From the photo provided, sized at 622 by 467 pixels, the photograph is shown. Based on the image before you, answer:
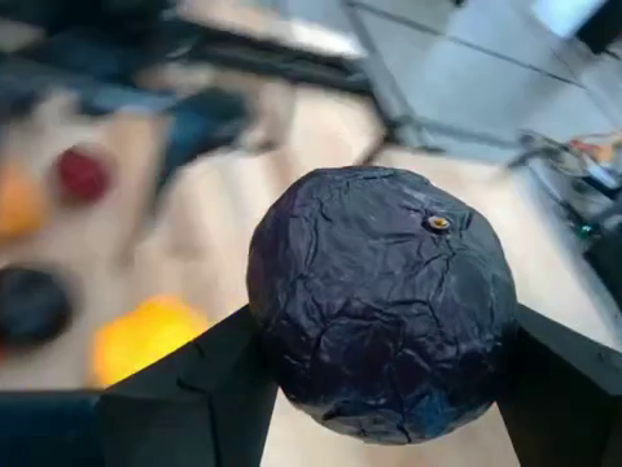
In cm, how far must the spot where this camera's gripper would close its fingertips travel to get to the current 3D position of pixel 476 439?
39.5

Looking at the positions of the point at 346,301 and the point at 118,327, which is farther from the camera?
the point at 118,327

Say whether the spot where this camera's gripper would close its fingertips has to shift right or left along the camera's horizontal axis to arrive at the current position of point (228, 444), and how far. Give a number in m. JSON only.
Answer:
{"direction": "left", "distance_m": 0.032}

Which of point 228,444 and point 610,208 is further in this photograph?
point 610,208

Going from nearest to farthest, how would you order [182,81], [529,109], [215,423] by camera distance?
[215,423]
[182,81]
[529,109]

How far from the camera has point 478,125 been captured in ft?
8.864

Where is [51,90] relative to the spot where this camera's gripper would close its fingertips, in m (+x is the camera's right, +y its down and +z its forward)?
(-0.155, -0.095, 0.123)

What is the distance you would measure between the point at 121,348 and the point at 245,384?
8.95 inches

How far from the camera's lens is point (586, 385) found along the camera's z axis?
0.198ft

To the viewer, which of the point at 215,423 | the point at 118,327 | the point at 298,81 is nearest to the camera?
the point at 215,423

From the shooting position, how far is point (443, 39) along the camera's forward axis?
10.924ft

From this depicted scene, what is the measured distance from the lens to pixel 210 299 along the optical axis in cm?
38.5

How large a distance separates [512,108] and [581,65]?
6.025 ft

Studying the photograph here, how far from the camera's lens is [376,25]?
2846 millimetres

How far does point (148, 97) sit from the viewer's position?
9.70 inches

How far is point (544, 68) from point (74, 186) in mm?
4760

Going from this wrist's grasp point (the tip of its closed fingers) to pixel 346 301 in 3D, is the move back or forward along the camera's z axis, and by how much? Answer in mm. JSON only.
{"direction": "back", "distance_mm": 33}

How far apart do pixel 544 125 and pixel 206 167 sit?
11.701 ft

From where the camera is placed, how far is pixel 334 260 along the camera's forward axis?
0.079 m

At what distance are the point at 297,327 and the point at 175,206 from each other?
1.230ft

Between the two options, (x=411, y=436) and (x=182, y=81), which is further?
(x=182, y=81)

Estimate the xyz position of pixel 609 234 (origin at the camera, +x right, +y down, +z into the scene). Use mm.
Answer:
(1846, 4, 2455)

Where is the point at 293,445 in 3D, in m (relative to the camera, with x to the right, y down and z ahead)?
(-0.014, 0.172, 0.340)

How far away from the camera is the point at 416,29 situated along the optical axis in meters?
3.162

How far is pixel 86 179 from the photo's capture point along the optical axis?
0.360m

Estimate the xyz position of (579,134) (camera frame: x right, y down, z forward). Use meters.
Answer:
(2.374, -0.876, 3.534)

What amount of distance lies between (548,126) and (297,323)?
12.723 feet
